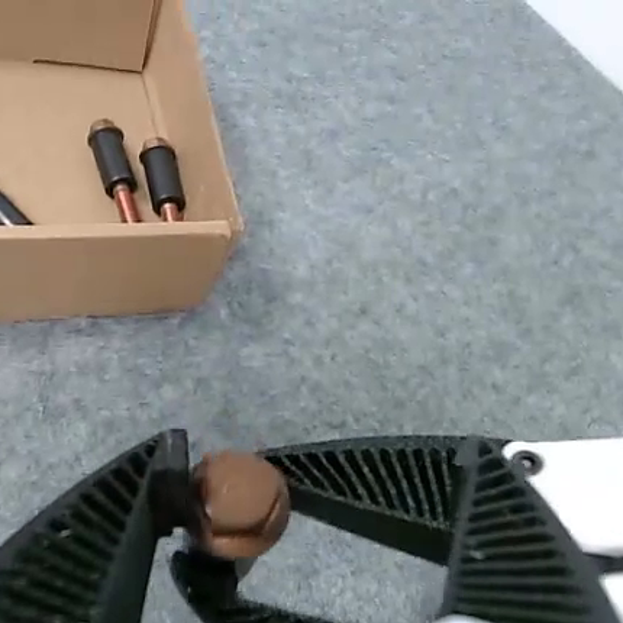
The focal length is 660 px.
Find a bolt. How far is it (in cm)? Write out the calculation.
Location: (238, 506)
Edge pixels: (226, 559), (250, 452)
Size in pixels = √((250 − 226)² + (559 − 452)²) = 110 px
Physical size ≈ 2.1 cm
Distance from the camera = focal length × physical size / size in pixels = 660 × 2.1 / 110 = 12.6 cm
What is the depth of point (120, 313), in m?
0.317
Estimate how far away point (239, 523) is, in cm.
12.2
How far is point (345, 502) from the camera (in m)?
0.132
